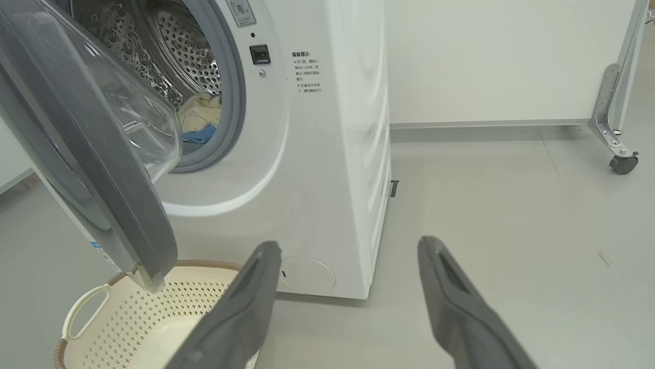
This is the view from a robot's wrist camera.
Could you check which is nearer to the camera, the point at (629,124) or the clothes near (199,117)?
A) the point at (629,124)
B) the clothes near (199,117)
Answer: B
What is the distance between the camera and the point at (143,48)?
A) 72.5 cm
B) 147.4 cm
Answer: A
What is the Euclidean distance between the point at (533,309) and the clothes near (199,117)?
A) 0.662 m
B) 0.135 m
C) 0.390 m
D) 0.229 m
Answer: A
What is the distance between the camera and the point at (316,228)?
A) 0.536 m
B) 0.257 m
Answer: A
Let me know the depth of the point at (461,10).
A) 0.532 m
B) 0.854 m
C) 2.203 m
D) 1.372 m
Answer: B
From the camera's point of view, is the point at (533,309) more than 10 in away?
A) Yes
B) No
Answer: A
